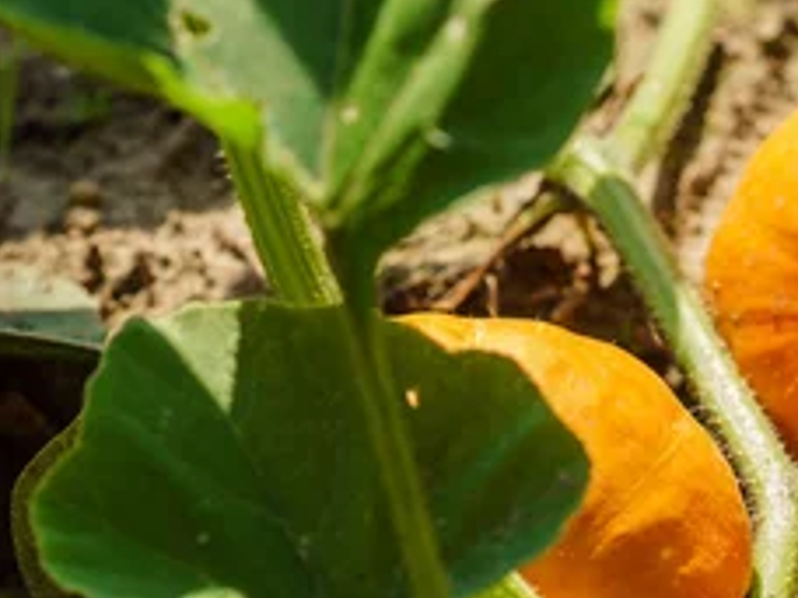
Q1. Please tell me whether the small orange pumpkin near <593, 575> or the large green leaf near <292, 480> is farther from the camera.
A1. Looks like the small orange pumpkin.

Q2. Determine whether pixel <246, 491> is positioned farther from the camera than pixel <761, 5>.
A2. No

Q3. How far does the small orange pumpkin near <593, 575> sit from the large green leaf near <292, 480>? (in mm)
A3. Close to 156 millimetres.

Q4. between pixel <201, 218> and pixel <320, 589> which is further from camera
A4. Pixel <201, 218> sits farther back.

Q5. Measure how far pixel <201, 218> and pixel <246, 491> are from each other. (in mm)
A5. The distance is about 444 millimetres.

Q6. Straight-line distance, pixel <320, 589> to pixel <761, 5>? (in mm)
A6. I'd say 546 millimetres.

